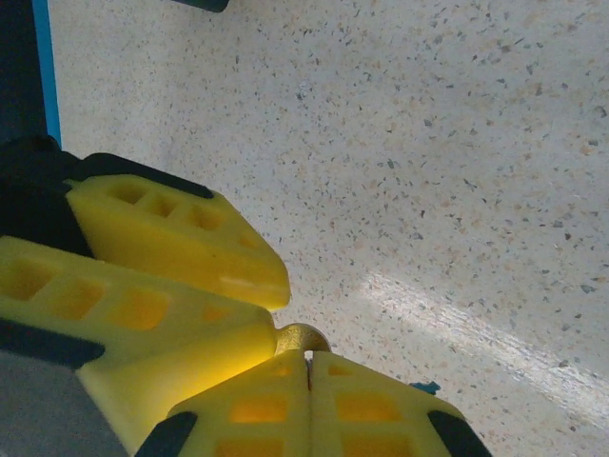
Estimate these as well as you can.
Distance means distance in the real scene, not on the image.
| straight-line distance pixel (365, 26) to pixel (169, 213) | 0.140 meters |
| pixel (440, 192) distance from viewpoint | 0.173 meters |
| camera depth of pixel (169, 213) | 0.109 meters |
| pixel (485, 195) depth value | 0.160 meters |
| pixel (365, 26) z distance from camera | 0.183 meters |
